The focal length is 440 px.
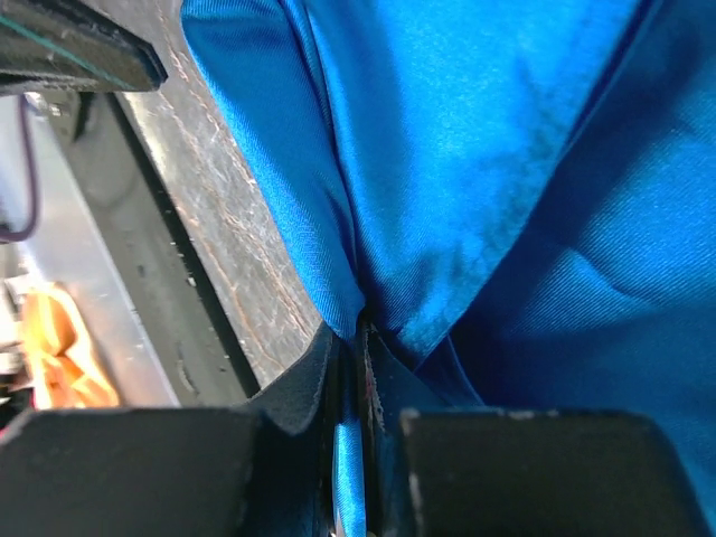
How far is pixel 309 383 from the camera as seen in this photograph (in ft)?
0.298

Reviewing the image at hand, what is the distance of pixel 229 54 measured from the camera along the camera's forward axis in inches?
4.80

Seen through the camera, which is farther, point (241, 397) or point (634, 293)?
point (241, 397)

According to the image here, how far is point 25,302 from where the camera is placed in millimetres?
586

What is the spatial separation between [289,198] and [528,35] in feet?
0.224

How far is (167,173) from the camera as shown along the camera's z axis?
23.2 centimetres

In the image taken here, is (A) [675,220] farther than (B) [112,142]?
No

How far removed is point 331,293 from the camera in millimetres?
123

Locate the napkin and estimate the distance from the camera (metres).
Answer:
[448,168], 0.110 metres

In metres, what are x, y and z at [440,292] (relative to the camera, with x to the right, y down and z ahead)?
(0.023, 0.006, 0.120)

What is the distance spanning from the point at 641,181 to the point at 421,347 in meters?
0.066

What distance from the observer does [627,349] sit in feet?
0.317

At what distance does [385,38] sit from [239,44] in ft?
0.138

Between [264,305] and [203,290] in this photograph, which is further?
[203,290]

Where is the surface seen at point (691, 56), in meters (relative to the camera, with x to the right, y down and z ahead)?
(0.057, -0.036, 0.074)

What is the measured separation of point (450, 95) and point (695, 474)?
0.101 m

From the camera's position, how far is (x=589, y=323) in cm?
10.0

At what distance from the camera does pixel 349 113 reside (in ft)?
0.399
